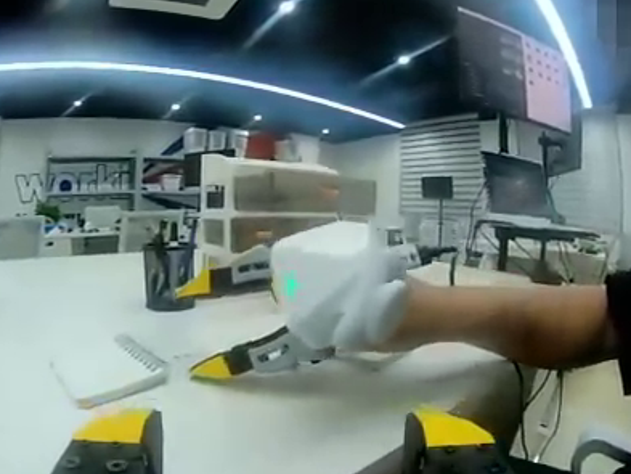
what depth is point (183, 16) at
2.48 metres.
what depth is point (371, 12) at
2.59 metres.
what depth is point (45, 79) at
2.95 metres.
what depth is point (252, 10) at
2.54 metres.
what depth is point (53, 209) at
2.47 metres.
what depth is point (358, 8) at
2.56 metres.
